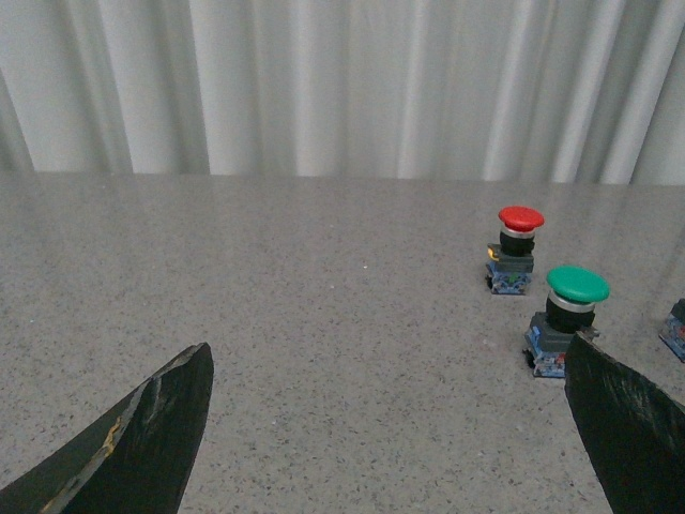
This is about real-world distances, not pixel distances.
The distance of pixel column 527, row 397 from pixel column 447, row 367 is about 6 cm.
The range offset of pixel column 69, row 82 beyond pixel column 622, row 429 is 56 cm.
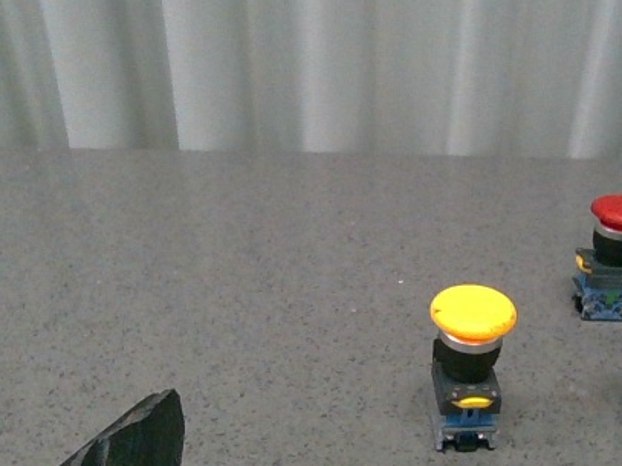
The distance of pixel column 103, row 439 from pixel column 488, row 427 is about 23 cm.
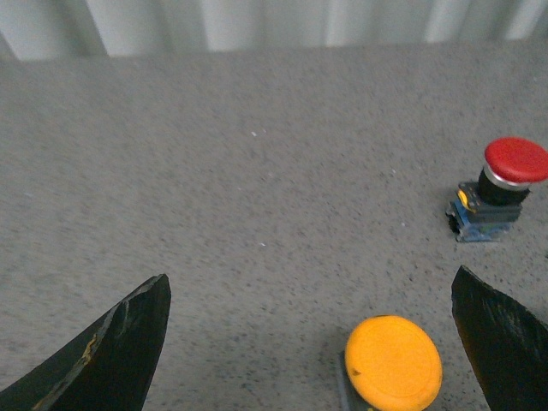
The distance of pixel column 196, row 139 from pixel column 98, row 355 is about 30 cm.
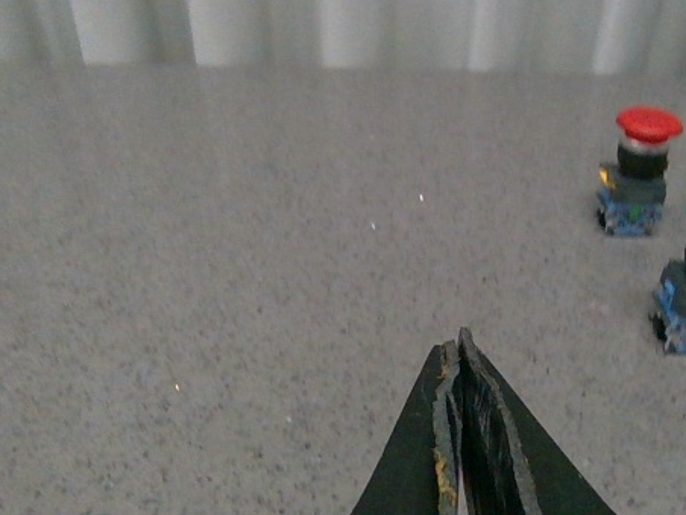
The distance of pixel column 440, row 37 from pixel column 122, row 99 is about 34 cm.
